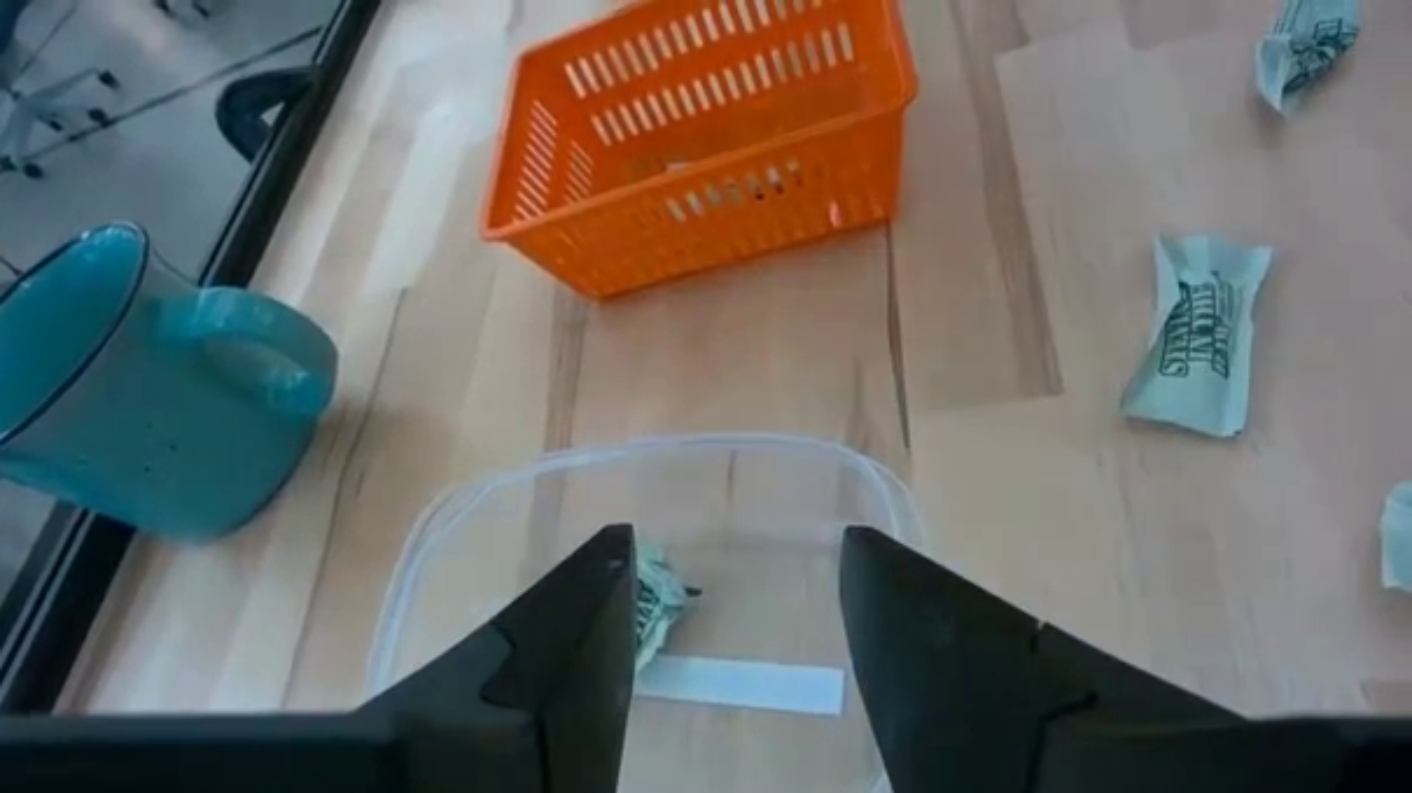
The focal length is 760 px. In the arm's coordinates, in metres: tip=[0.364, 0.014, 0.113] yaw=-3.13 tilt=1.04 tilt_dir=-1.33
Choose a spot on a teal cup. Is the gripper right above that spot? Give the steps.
Teal cup: pixel (134, 393)
Where the gripper would land: (870, 745)
Offset right in the picture ≈ -0.231 m
Offset up in the picture ≈ 0.124 m
Picture right, in the arm's axes = (cos(yaw), sin(yaw)) = (cos(-3.13), sin(-3.13)) = (-1.000, -0.012)
Picture up, in the arm's axes = (-sin(yaw), cos(yaw)) = (0.012, -1.000)
Move = offset right × picture right + offset up × picture up = -0.231 × (-1.000, -0.012) + 0.124 × (0.012, -1.000) = (0.232, -0.121) m
Target = tip + move = (0.364, 0.014) + (0.232, -0.121) = (0.596, -0.107) m
Length of the move = √(0.232² + (-0.121)²) = 0.262 m
Lined up (within 0.02 m)? 0.262 ≥ 0.02, so no
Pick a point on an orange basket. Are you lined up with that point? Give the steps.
Orange basket: pixel (703, 136)
Where the gripper would land: (870, 745)
Offset right in the picture ≈ -0.029 m
Offset up in the picture ≈ 0.254 m
Picture right, in the arm's axes = (cos(yaw), sin(yaw)) = (cos(-3.13), sin(-3.13)) = (-1.000, -0.012)
Picture up, in the arm's axes = (-sin(yaw), cos(yaw)) = (0.012, -1.000)
Move = offset right × picture right + offset up × picture up = -0.029 × (-1.000, -0.012) + 0.254 × (0.012, -1.000) = (0.032, -0.254) m
Target = tip + move = (0.364, 0.014) + (0.032, -0.254) = (0.396, -0.240) m
Length of the move = √(0.032² + (-0.254)²) = 0.256 m
Lined up (within 0.02 m)? 0.256 ≥ 0.02, so no
